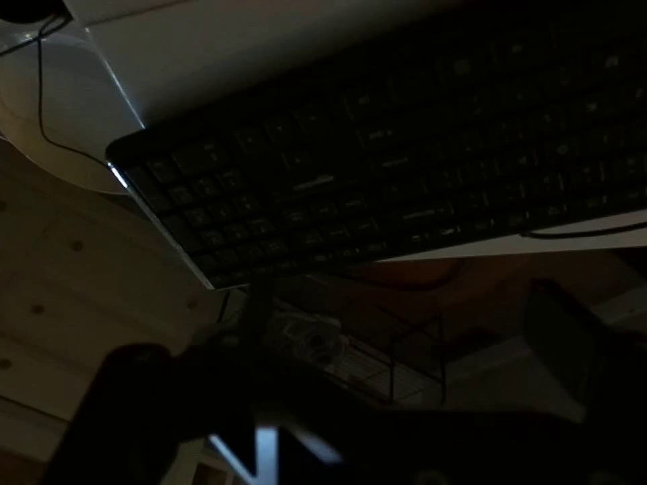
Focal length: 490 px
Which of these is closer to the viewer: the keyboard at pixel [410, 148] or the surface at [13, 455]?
The keyboard at pixel [410, 148] is the nearer one.
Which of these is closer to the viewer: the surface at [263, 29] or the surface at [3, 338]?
The surface at [263, 29] is the nearer one.
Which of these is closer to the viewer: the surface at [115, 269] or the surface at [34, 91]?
The surface at [34, 91] is the nearer one.
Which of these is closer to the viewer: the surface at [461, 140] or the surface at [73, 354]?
The surface at [461, 140] is the nearer one.
